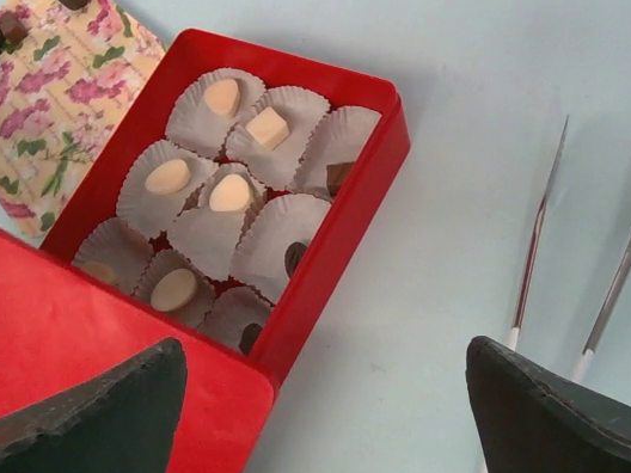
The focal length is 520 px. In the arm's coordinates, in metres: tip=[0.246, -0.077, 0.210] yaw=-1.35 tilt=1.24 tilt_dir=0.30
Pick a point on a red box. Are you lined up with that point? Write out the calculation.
Red box: pixel (13, 326)
Going straight down, the gripper lands at: (407, 417)
Gap right in the image ≈ -0.220 m
Gap up in the image ≈ 0.050 m
Image right, in the arm's axes = (cos(yaw), sin(yaw)) = (cos(-1.35), sin(-1.35)) = (0.219, -0.976)
Image up, in the arm's axes = (-sin(yaw), cos(yaw)) = (0.976, 0.219)
Move = gap right · image right + gap up · image up = -0.220 · (0.219, -0.976) + 0.050 · (0.976, 0.219) = (0.001, 0.226) m
New position = tip + move = (0.246, -0.077) + (0.001, 0.226) = (0.247, 0.149) m
Distance to move = √(0.001² + 0.226²) = 0.226 m
Lined up (within 0.02 m)? 0.226 ≥ 0.02, so no
